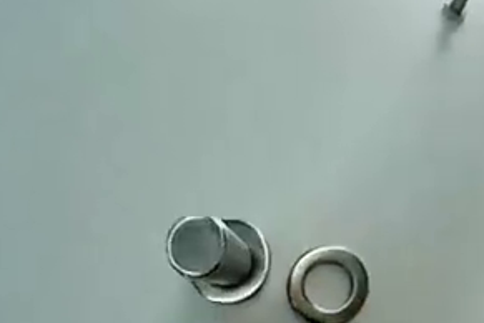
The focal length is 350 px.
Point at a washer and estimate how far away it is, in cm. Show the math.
Location: (331, 255)
Opposite edges: (288, 287), (368, 287)
Size in the image = 368 − 288 = 80 px
Physical size ≈ 3.6 cm
Distance = focal length × physical size / size in the image = 350 × 3.6 / 80 = 15.8 cm
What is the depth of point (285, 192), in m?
0.167
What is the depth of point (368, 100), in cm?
17.8
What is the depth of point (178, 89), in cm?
18.6
